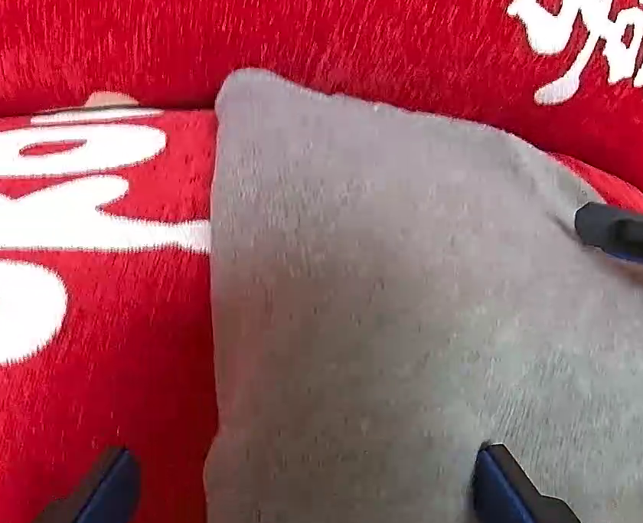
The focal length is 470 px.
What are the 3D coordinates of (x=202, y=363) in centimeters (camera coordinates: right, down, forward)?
(-4.2, 3.6, 16.1)

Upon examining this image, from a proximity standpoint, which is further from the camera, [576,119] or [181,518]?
[576,119]

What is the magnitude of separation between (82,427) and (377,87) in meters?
0.252

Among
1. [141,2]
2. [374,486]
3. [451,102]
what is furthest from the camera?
[451,102]

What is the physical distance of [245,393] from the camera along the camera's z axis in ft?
0.402

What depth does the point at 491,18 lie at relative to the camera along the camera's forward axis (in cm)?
24.7

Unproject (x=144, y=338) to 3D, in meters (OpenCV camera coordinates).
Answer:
(-0.066, 0.028, 0.166)

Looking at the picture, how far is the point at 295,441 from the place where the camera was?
0.110 metres

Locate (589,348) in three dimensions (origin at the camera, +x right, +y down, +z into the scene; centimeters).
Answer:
(9.0, 2.6, 13.7)

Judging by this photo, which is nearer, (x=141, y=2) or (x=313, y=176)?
(x=313, y=176)

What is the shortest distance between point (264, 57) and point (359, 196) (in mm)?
138

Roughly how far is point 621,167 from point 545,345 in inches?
12.10

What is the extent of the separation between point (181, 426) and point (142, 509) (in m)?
0.031

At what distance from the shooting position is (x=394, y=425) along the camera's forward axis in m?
0.113

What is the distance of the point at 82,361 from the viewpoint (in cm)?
15.5

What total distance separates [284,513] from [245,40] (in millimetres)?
244

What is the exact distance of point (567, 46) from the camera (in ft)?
0.850

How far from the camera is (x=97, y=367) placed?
0.154 m

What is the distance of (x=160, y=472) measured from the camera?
0.129 m

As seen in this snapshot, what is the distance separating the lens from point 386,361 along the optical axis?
0.411ft

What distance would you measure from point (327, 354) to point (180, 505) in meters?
0.064

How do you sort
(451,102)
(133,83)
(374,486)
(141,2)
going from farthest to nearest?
(451,102)
(133,83)
(141,2)
(374,486)

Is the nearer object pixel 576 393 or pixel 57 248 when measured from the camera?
pixel 576 393
